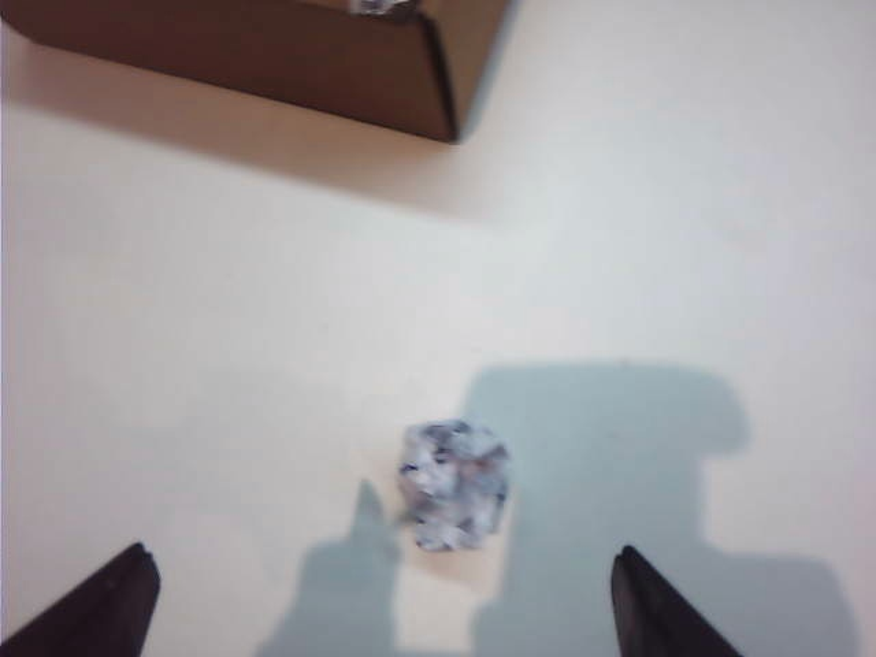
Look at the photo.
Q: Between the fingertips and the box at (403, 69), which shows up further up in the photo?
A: the box at (403, 69)
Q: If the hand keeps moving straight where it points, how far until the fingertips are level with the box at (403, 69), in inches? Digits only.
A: 5.8
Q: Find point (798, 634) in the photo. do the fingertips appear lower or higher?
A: higher
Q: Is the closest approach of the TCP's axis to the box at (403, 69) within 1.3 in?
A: no
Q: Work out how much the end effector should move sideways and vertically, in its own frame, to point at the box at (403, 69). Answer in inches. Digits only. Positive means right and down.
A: [-0.3, -1.9]
